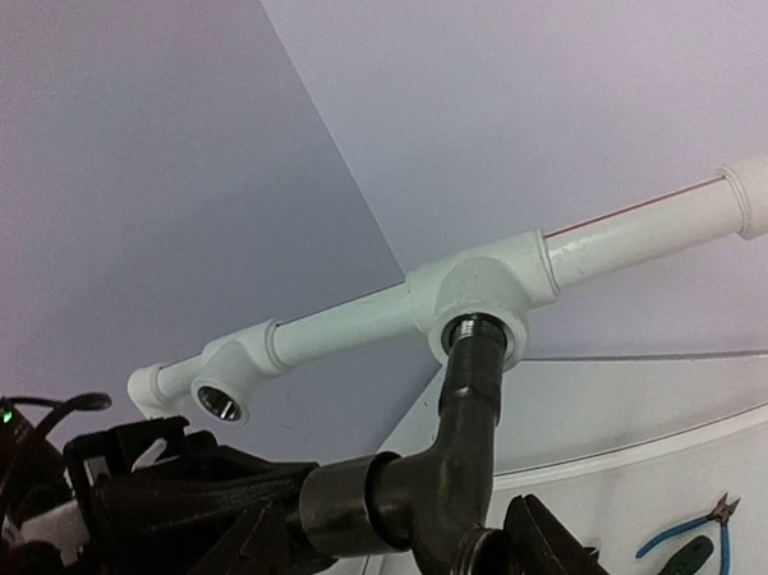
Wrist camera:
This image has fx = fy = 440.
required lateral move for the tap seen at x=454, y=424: right
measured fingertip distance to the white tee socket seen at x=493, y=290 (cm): 9.9
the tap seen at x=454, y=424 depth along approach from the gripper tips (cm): 3.0
